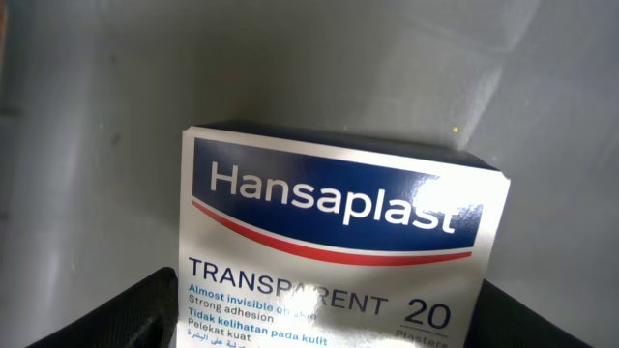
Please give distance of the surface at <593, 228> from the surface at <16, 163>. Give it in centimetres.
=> 18.5 centimetres or so.
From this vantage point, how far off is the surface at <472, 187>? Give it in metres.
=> 0.067 metres or so.
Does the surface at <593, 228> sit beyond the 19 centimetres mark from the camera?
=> no
